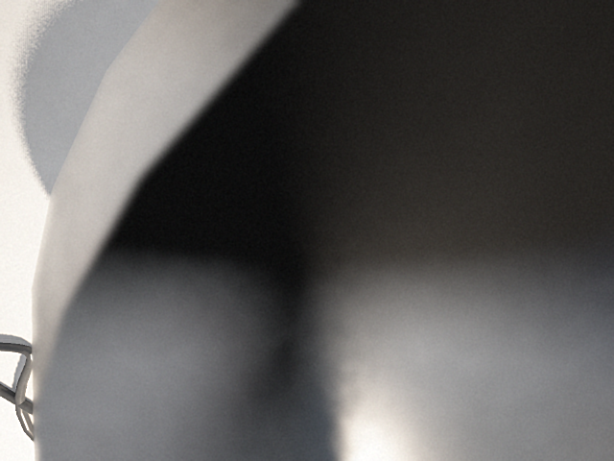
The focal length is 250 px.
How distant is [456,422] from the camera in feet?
0.023

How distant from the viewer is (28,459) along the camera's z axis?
213 millimetres

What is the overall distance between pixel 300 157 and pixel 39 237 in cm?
21.4

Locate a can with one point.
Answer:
(337, 238)

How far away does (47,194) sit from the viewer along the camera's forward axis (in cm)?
14.0

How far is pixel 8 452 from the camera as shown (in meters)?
0.210

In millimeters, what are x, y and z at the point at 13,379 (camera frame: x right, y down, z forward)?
(-218, 111, 184)

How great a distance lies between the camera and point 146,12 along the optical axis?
0.370 ft

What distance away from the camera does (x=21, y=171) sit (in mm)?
135

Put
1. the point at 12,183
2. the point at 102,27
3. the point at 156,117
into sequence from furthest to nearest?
the point at 12,183 → the point at 102,27 → the point at 156,117

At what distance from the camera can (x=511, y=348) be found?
6 mm

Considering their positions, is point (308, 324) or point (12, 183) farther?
point (12, 183)

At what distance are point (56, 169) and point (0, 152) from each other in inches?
1.11

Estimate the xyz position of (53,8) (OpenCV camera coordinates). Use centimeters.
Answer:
(-11.5, -10.1, 11.2)

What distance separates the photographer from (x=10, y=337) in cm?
17.1
